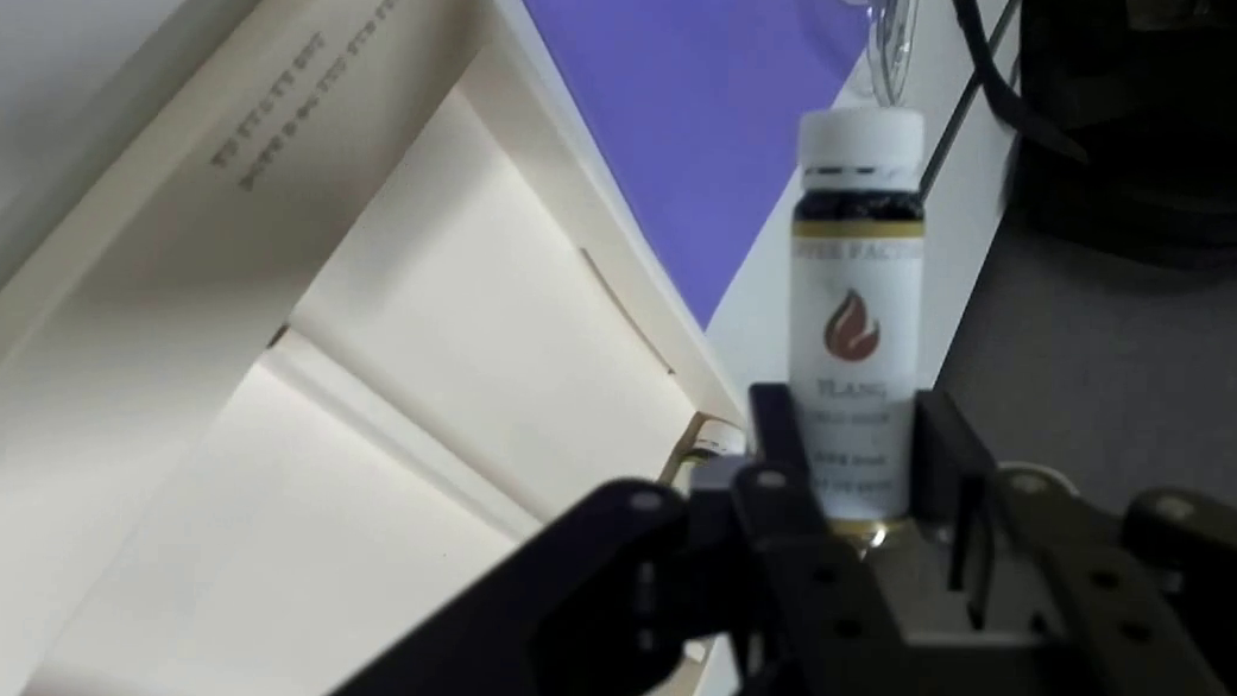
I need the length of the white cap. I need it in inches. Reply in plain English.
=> Estimated 0.9 in.
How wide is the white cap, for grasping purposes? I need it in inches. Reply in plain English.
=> 0.6 in or so.
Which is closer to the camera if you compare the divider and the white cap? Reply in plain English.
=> The white cap is nearer.
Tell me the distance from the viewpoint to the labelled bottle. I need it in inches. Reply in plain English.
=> It's 6.0 in away.
